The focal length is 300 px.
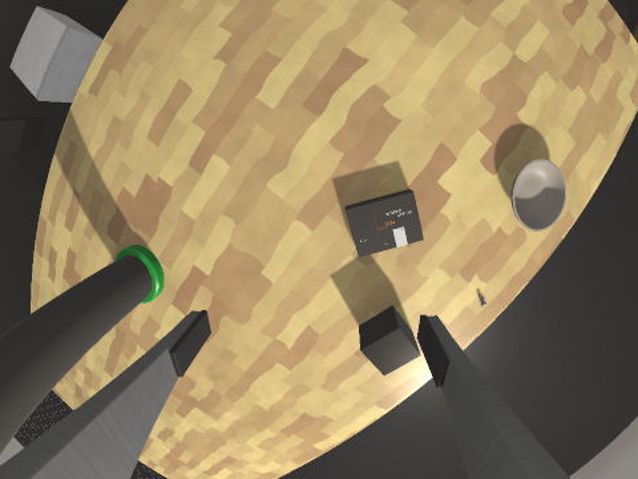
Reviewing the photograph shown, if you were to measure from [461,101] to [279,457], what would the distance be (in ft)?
2.339

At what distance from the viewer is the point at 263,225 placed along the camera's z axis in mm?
362

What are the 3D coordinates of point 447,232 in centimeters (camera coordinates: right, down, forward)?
(16.0, -0.9, 34.5)

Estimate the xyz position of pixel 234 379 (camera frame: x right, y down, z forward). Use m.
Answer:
(-0.143, 0.236, 0.445)

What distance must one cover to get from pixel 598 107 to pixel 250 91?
0.503 meters

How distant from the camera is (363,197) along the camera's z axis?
1.123ft

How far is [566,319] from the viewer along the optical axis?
1.247 m

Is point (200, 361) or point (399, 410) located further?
point (399, 410)

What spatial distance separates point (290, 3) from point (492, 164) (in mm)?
320

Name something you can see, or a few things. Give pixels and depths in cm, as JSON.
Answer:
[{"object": "box", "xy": [384, 222], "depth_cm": 32.6}, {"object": "bowl", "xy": [538, 194], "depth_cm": 31.5}, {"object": "block", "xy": [387, 341], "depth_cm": 33.3}]

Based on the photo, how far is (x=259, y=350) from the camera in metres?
0.420

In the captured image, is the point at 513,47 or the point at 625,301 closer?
the point at 513,47

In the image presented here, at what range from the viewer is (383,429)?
5.088 ft

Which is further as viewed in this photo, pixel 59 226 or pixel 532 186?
pixel 59 226

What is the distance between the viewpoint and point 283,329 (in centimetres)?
40.4

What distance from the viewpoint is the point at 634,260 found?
3.598ft

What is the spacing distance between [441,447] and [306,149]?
221.0 centimetres

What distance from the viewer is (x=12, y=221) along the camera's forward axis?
1.382 meters
